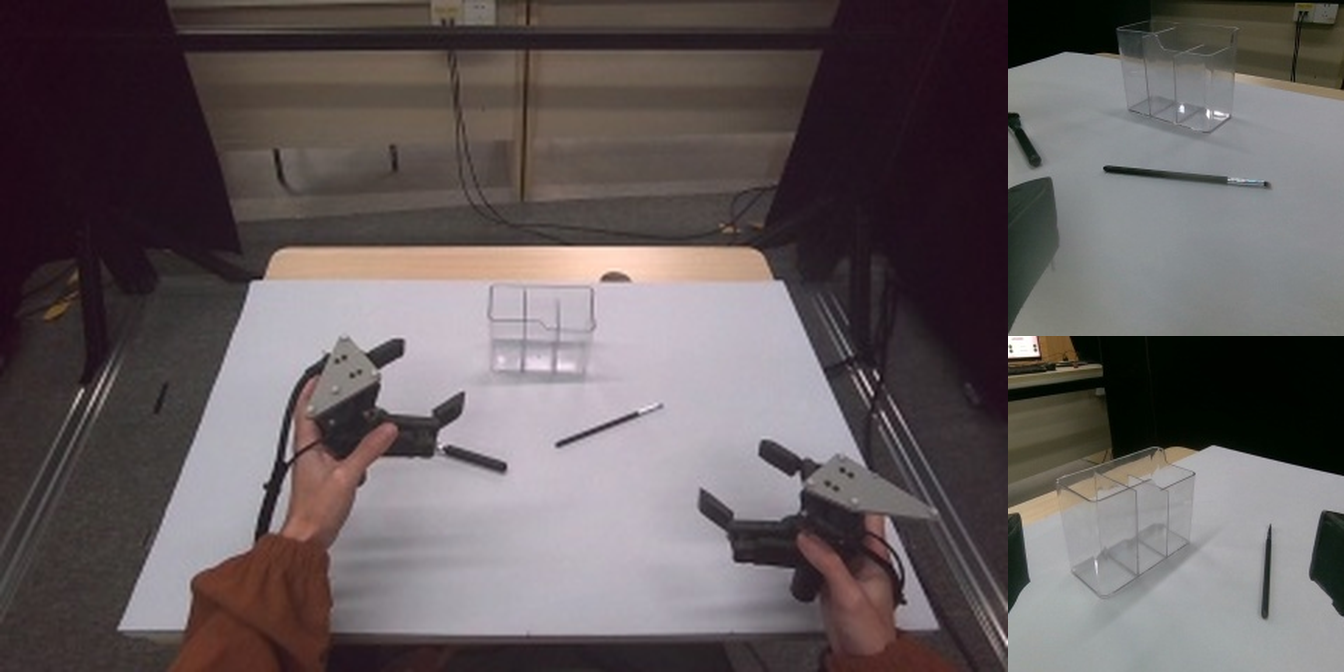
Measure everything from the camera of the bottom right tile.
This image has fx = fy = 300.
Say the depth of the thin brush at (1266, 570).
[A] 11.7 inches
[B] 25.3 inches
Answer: [A] 11.7 inches
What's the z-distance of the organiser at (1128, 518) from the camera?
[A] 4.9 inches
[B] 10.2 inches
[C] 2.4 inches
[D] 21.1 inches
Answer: [B] 10.2 inches
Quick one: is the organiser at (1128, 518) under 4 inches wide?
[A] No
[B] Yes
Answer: [A] No
